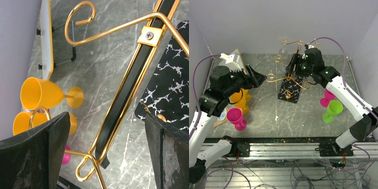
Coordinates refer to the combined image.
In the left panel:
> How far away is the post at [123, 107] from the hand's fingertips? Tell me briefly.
roughly 13 mm
